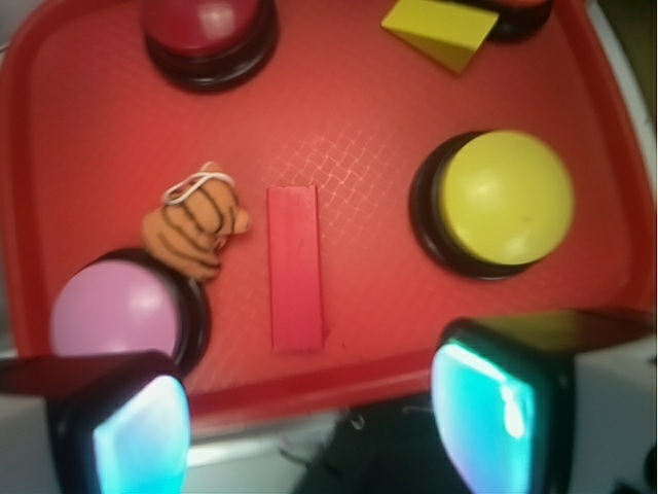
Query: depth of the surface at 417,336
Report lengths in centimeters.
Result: 20.7 cm
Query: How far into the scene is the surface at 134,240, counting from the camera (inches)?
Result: 8.5 in
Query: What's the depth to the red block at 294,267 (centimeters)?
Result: 19.7 cm
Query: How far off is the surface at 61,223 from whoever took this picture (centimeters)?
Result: 21.7 cm
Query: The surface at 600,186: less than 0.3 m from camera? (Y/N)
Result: Y
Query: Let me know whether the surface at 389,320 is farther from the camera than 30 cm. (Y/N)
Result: N
